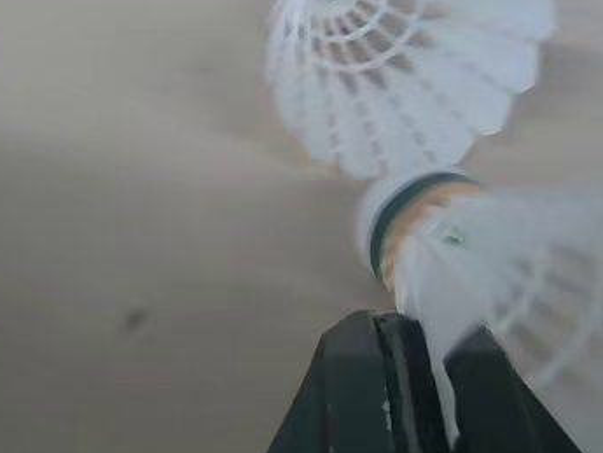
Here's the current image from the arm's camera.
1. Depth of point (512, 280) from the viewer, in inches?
4.8 in
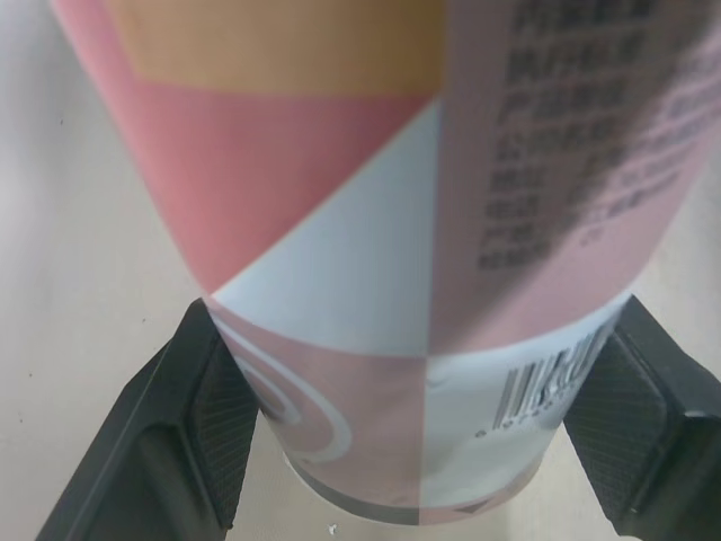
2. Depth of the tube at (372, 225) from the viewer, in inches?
1.7 in
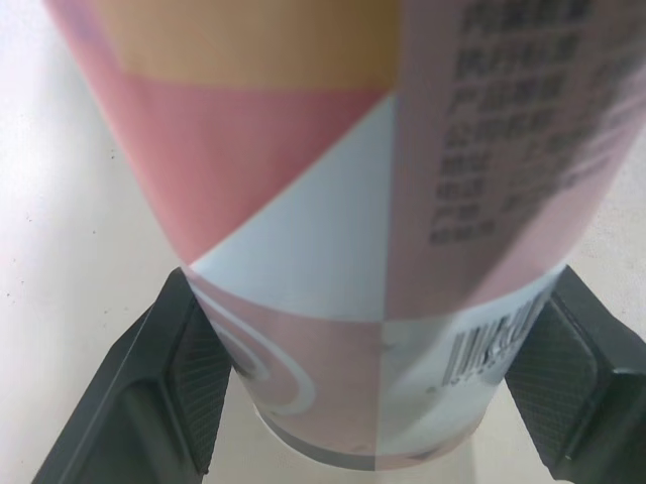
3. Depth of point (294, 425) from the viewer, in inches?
2.7 in
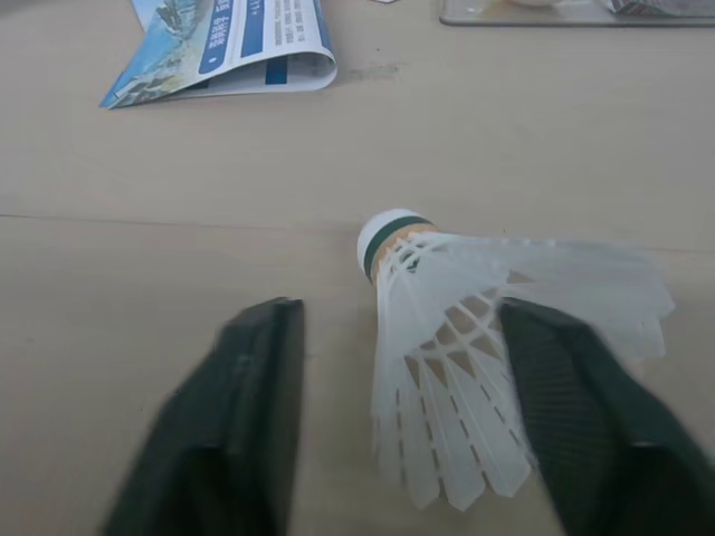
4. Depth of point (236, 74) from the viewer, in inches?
9.9 in
